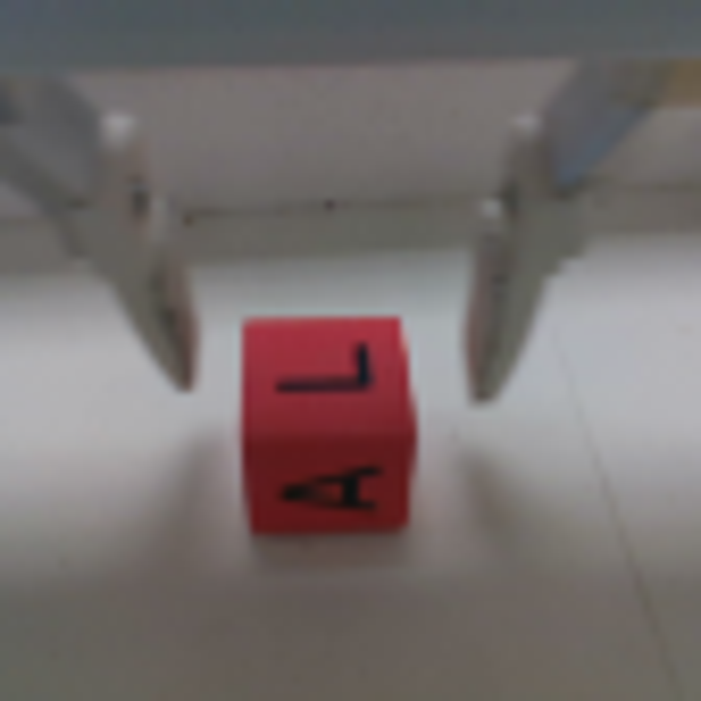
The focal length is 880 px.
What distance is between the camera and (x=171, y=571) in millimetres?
189

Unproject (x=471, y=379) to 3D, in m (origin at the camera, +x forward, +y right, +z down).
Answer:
(0.198, 0.025, 0.006)

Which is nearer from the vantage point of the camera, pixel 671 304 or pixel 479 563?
pixel 479 563

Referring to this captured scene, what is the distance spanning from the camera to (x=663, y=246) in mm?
260

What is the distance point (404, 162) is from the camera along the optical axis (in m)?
0.258

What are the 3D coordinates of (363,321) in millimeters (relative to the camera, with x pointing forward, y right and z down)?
(188, 1, -7)

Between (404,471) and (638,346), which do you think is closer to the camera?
(404,471)

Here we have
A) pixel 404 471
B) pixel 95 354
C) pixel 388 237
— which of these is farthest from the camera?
pixel 388 237

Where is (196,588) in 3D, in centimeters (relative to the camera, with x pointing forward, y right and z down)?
(18.7, -3.4, 5.0)

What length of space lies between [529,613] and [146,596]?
8.1cm

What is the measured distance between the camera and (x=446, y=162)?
259 mm

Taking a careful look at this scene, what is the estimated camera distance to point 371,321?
0.188 meters

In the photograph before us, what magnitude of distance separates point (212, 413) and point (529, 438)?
7.8cm

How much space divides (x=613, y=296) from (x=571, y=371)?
1.26 inches

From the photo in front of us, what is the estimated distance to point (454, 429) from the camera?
0.706ft

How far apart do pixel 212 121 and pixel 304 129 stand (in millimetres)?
25

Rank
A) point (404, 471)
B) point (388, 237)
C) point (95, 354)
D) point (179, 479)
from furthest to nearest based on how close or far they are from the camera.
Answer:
point (388, 237) → point (95, 354) → point (179, 479) → point (404, 471)

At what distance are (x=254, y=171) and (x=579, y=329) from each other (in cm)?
10.2

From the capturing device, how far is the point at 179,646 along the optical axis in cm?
17.8

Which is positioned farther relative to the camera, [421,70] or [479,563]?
[421,70]

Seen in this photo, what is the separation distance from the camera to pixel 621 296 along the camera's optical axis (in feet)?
0.811

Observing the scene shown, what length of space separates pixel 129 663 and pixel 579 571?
9.6cm

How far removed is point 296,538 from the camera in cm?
19.5
